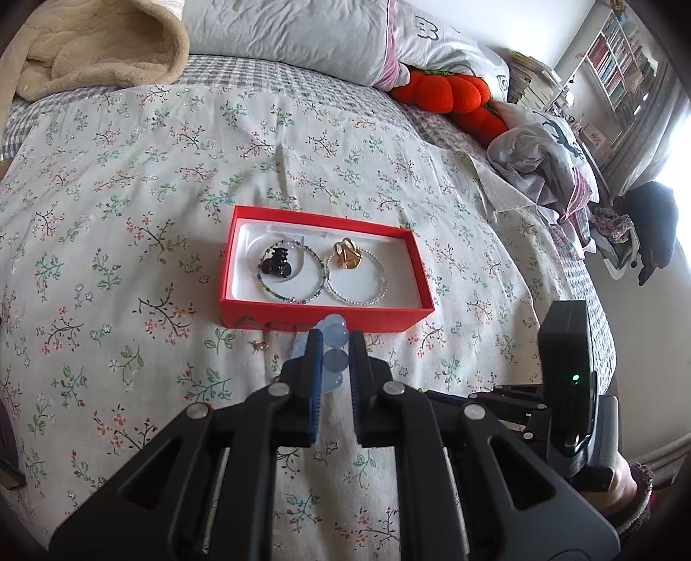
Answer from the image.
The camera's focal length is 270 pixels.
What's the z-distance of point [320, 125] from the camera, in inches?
15.9 inches
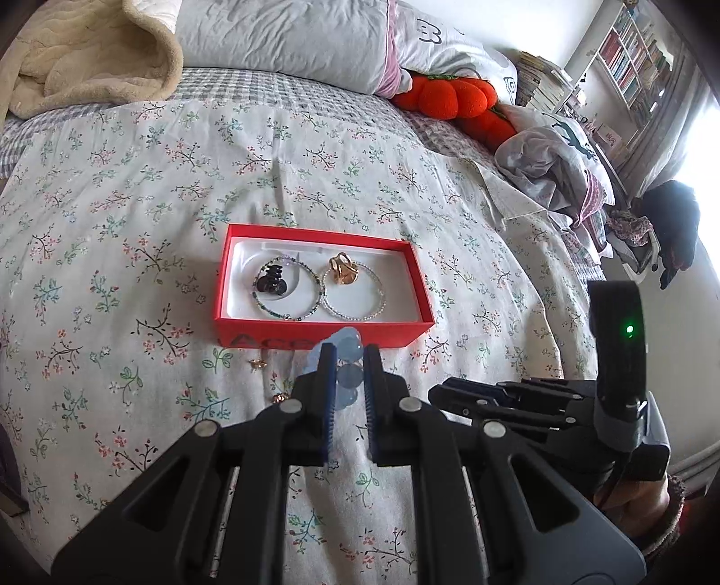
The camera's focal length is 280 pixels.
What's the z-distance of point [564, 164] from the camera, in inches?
20.9 inches
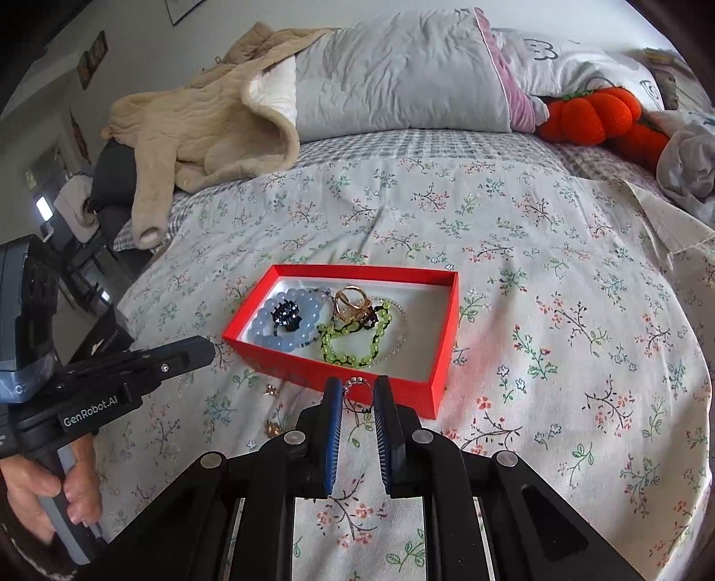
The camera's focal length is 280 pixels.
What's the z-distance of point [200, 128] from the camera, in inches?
27.5 inches
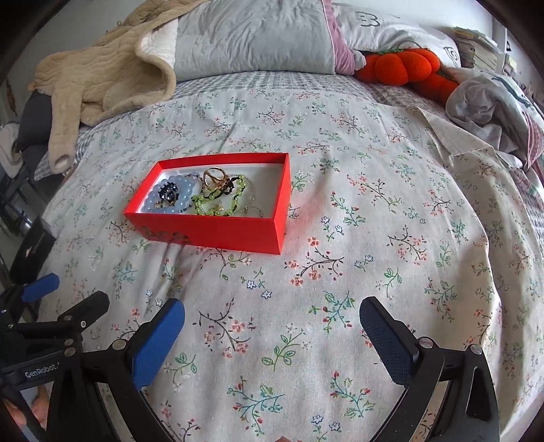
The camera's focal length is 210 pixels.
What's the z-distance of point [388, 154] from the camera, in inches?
11.9 inches
